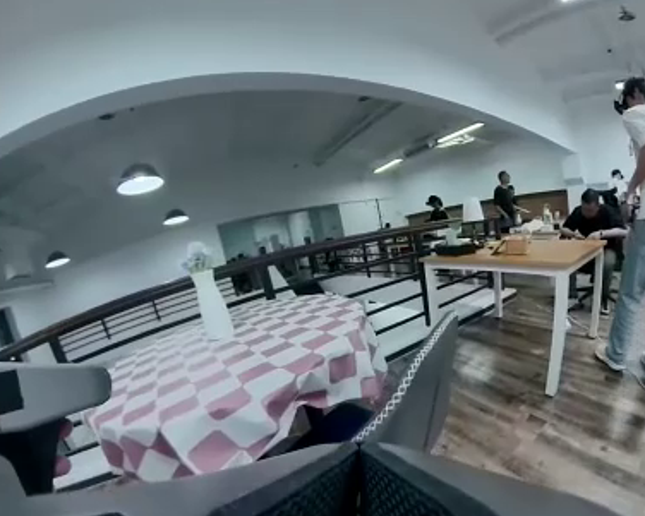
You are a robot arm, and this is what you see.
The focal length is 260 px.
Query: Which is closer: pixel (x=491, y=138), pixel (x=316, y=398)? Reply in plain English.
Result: Going with pixel (x=316, y=398).
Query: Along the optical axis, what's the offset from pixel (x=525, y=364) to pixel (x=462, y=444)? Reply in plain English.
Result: I'd say -1.4 feet.
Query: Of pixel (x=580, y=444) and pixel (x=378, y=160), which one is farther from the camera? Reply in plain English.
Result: Probably pixel (x=378, y=160).
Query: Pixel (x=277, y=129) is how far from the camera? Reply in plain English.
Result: About 15.3 feet.
